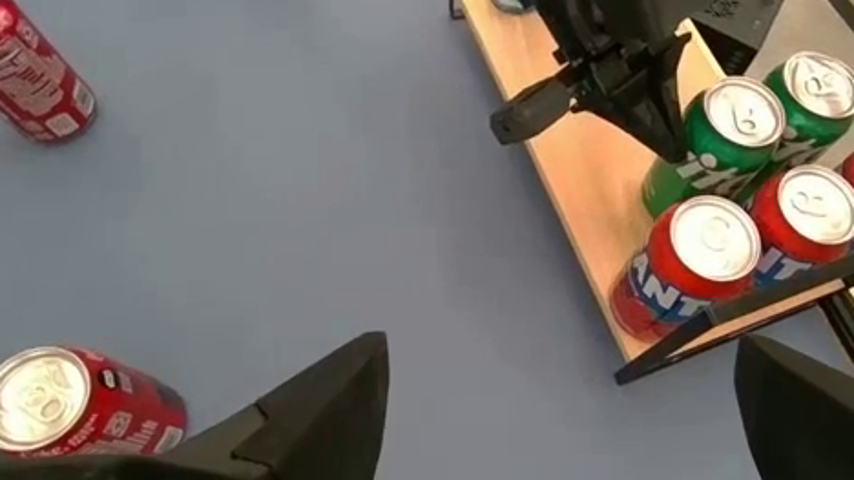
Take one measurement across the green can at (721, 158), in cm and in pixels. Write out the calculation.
Real size ≈ 5.5 cm
Edge pixels: (684, 136), (753, 177)
Size in pixels = √((753 − 684)² + (177 − 136)²) = 80 px
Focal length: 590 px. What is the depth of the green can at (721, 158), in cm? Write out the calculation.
Depth = focal length × real size ÷ size in pixels = 590 × 5.5 ÷ 80 = 40.6 cm
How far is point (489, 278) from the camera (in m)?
0.50
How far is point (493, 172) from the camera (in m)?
0.54
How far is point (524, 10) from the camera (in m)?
0.55
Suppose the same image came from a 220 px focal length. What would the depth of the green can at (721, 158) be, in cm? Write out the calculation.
Depth = focal length × real size ÷ size in pixels = 220 × 5.5 ÷ 80 = 15.1 cm
